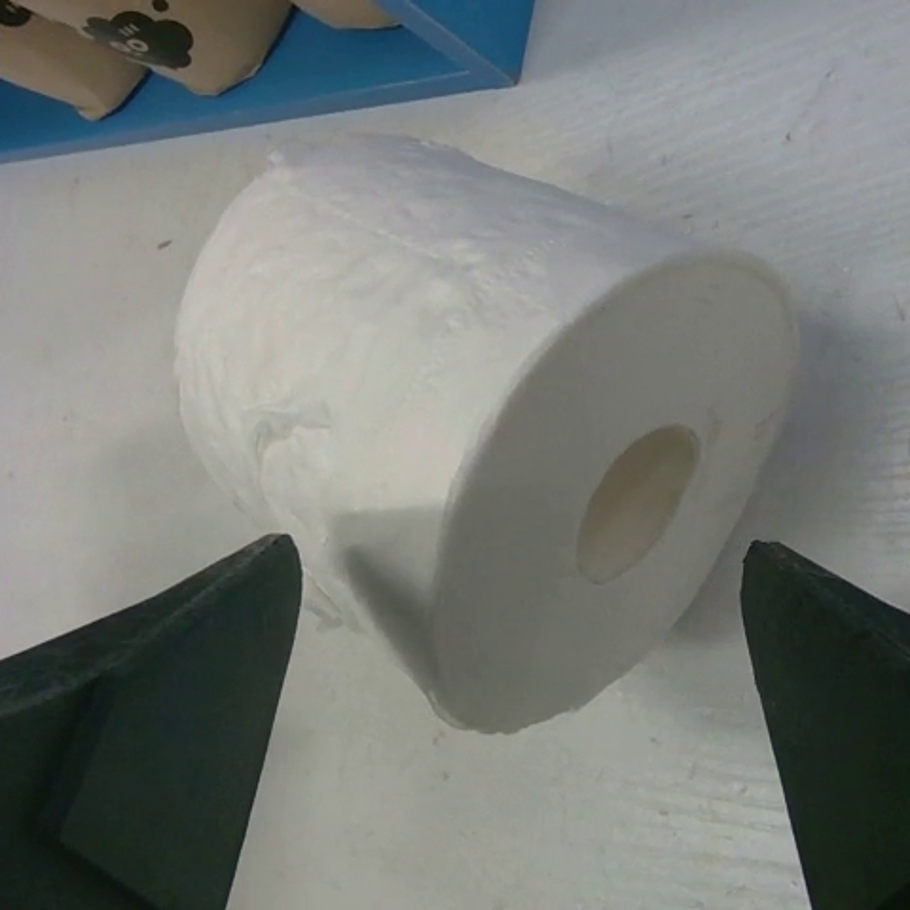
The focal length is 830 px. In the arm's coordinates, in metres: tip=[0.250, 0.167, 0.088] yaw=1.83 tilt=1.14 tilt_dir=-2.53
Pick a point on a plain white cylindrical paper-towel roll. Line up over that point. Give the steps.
Plain white cylindrical paper-towel roll: pixel (497, 418)
Where the gripper would land: (519, 554)
Offset right in the image ≈ 0.013 m (measured in the arm's xy plane; from this camera angle, the point appears left of the landing spot)
Offset up in the image ≈ 0.020 m
Image right, in the arm's axes = (cos(yaw), sin(yaw)) = (cos(1.83), sin(1.83)) = (-0.256, 0.967)
Image up, in the arm's axes = (-sin(yaw), cos(yaw)) = (-0.967, -0.256)
Move = offset right · image right + offset up · image up = 0.013 · (-0.256, 0.967) + 0.020 · (-0.967, -0.256) = (-0.023, 0.007) m
New position = tip + move = (0.250, 0.167) + (-0.023, 0.007) = (0.227, 0.174) m
Distance to move = √((-0.023)² + 0.007²) = 0.024 m
Lined up already (within 0.02 m)? 0.024 ≥ 0.02, so no
